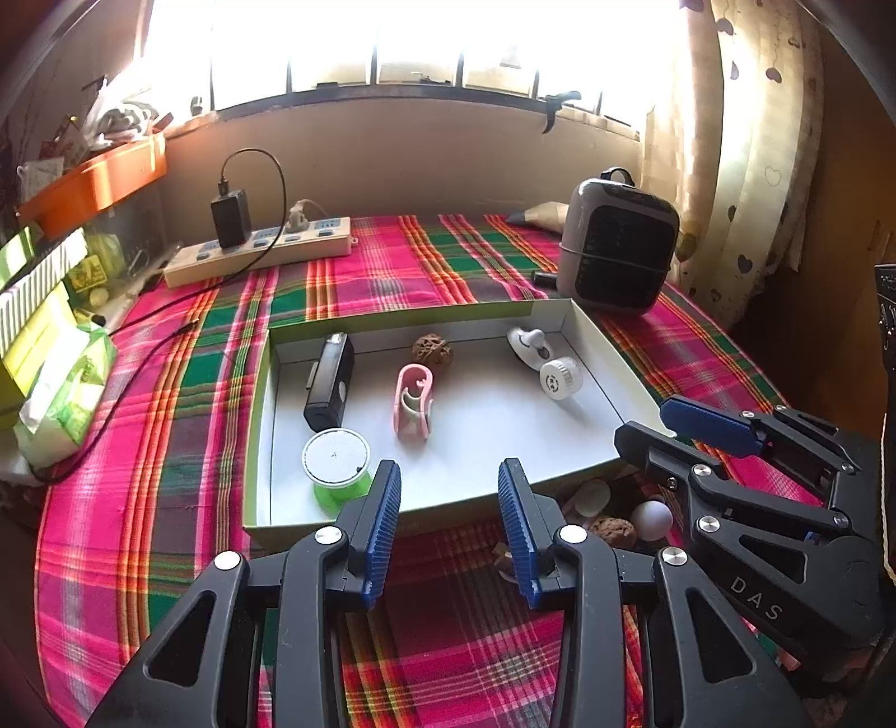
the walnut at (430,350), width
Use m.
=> It measures about 0.026 m.
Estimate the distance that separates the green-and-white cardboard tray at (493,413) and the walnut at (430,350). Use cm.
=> Just about 5.7 cm.
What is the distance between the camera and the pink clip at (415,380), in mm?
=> I'd estimate 222 mm.
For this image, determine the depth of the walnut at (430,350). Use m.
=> The depth is 0.224 m.
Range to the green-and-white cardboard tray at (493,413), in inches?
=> That's 8.7 in.
